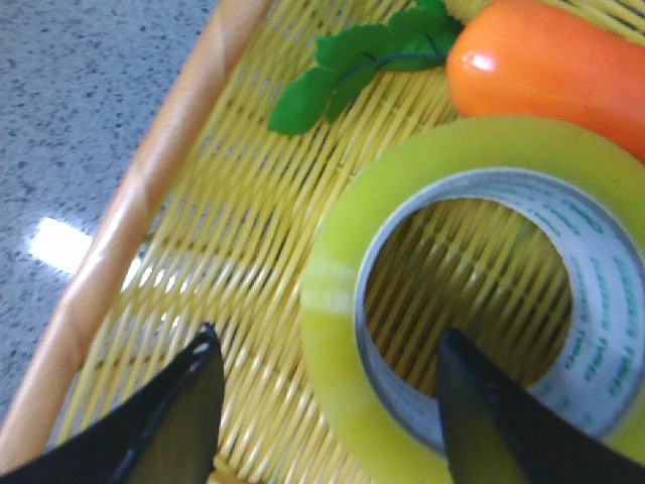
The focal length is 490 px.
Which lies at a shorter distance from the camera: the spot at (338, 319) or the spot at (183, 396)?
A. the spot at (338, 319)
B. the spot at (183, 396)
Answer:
B
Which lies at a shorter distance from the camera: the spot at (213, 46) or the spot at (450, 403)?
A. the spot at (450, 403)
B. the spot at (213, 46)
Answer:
A
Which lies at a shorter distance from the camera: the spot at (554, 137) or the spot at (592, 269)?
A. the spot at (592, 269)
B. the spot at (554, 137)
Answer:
B
